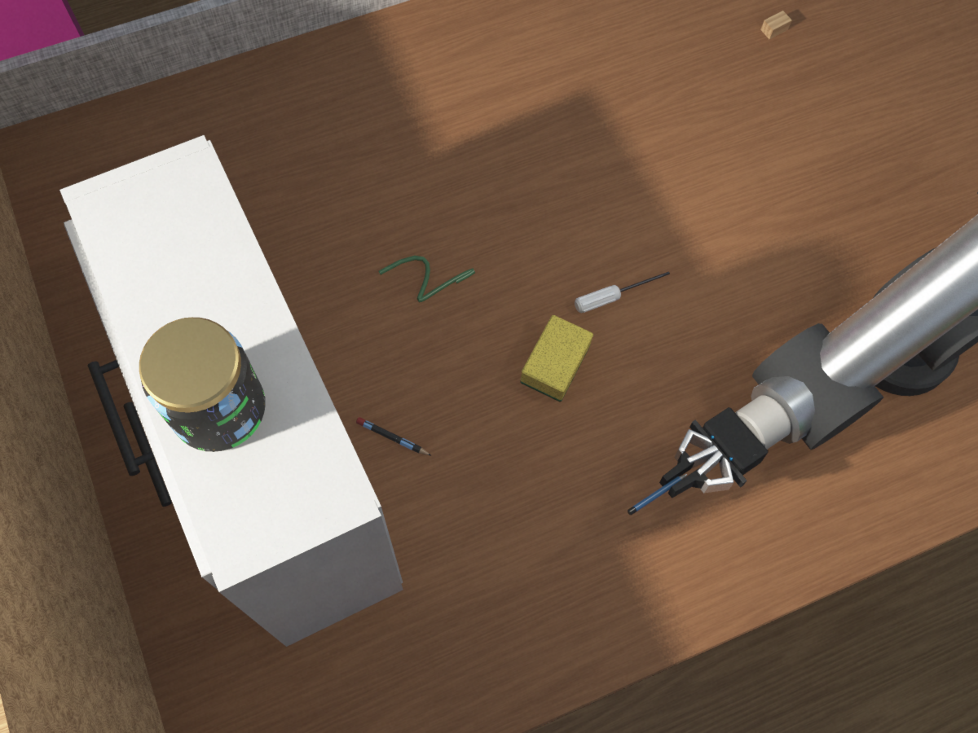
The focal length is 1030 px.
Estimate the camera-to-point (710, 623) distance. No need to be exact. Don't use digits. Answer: One hundred twenty-seven centimetres.
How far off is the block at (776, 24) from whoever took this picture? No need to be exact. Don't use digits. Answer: One hundred fifty-nine centimetres.
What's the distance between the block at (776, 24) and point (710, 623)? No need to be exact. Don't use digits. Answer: Ninety-two centimetres.
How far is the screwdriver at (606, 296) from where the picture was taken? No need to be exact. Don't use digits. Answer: One hundred forty-one centimetres.
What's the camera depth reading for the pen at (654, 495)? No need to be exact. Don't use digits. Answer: One hundred twenty centimetres.
